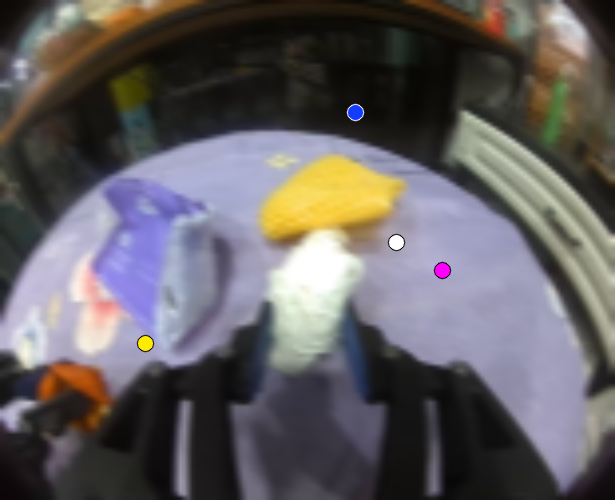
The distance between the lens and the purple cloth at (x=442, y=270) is 14 centimeters.
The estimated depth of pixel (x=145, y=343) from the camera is 12 centimeters.
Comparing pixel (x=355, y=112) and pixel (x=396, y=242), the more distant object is pixel (x=355, y=112).
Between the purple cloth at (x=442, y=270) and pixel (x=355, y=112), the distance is 131 centimeters.
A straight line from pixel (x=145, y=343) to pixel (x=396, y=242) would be 19 centimeters long.
